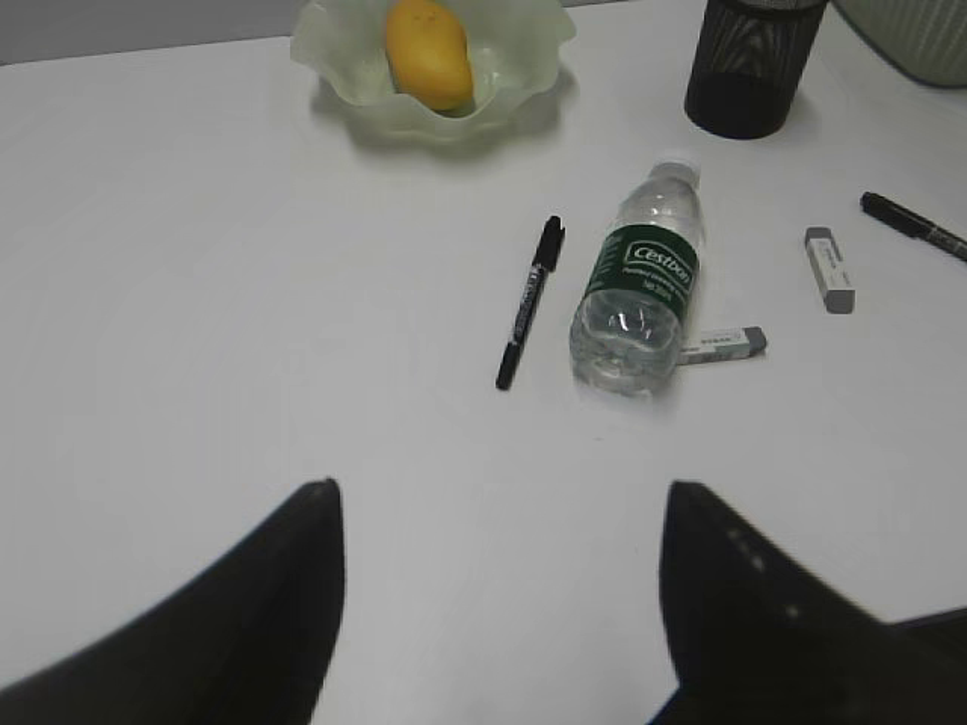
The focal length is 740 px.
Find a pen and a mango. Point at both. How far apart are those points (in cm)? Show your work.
Pen: pixel (529, 299), depth ≈ 45.1 cm
Mango: pixel (428, 52), depth ≈ 55.2 cm
Gap across the image ≈ 20.0 cm
Depth gap = 55.2 − 45.1 = 10.1 cm
Total distance = √(gap across the image² + depth gap²) = √(20.0² + 10.1²) = 22.4 cm
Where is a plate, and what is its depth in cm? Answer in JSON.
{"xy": [514, 62], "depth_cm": 61.7}
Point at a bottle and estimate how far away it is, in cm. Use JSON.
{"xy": [641, 290], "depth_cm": 39.1}
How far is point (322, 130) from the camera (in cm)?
57.5
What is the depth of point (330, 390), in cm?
42.1
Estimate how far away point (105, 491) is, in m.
0.383
